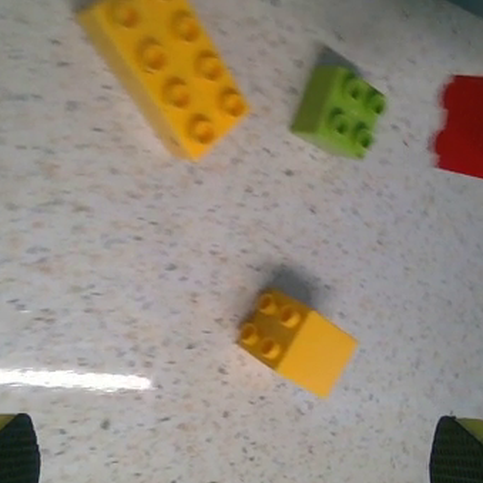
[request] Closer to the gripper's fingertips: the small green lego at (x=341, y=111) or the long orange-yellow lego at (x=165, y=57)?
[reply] the long orange-yellow lego
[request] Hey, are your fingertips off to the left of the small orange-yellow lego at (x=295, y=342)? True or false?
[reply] true
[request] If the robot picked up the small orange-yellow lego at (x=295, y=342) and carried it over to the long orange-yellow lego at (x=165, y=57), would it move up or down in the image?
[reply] up
